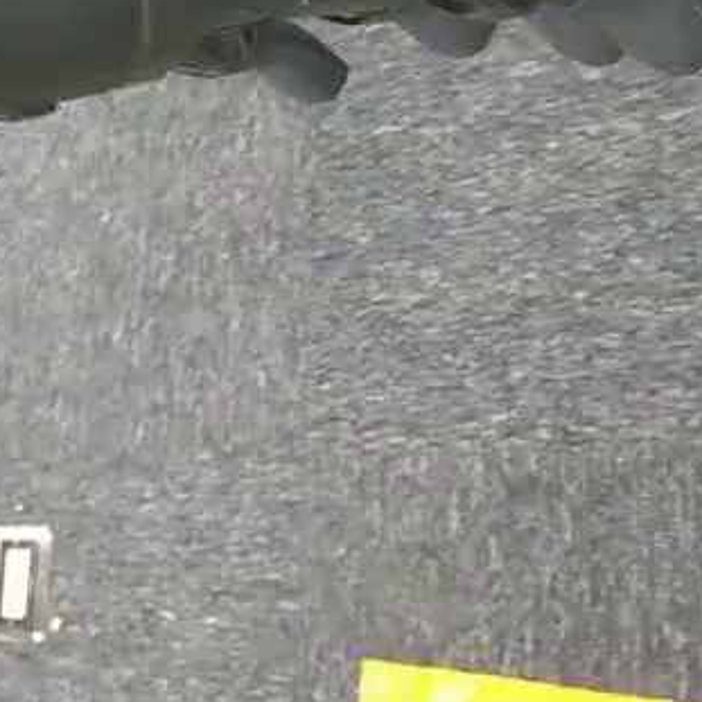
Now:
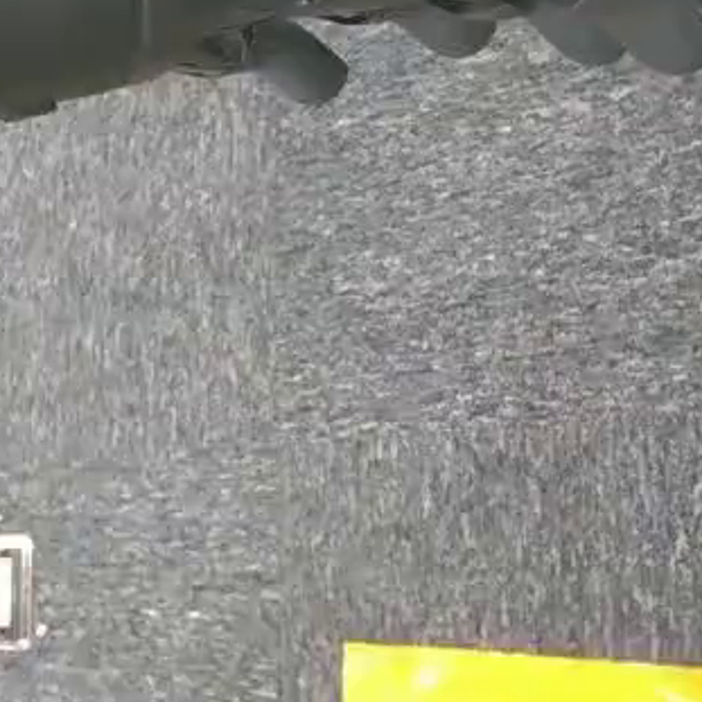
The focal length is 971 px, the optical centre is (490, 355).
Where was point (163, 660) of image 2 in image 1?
[178, 663]
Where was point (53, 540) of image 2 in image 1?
[71, 534]
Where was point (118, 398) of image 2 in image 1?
[144, 395]
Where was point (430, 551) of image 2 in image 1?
[454, 572]
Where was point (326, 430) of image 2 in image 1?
[353, 441]
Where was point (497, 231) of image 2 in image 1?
[540, 249]
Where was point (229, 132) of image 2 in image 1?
[268, 132]
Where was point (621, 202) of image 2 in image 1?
[670, 226]
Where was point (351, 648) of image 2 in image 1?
[368, 666]
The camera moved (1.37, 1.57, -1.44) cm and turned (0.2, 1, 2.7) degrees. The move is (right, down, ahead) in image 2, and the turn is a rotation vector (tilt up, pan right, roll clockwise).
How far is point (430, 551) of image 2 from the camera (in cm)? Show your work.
In image 1: (454, 572)
Lens distortion: small
Corrected for the turn = (454, 572) rotated by (-0.2, -1, -2.7) degrees = (447, 578)
Disparity in y = 578 - 551 = 27 px
Pixels from centre = 578 - 355 = 223 px
Depth = (focal length · move down - pixels from centre · move ahead) / disparity = (971 · 1.57 - 223 · (-1.44)) / 27 = (1524.47 - (-321.12)) / 27 = 1845.59 / 27 = 68.4 cm
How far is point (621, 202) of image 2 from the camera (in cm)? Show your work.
In image 1: (670, 226)
Lens distortion: small
Corrected for the turn = (670, 226) rotated by (-0.2, -1, -2.7) degrees = (646, 222)
Disparity in x = 646 - 621 = 25 px
Pixels from centre = 646 - 490 = 156 px
Depth = (focal length · move right - pixels from centre · move ahead) / disparity = (971 · 1.37 - 156 · (-1.44)) / 25 = (1330.27 - (-224.64)) / 25 = 1554.91 / 25 = 62.2 cm
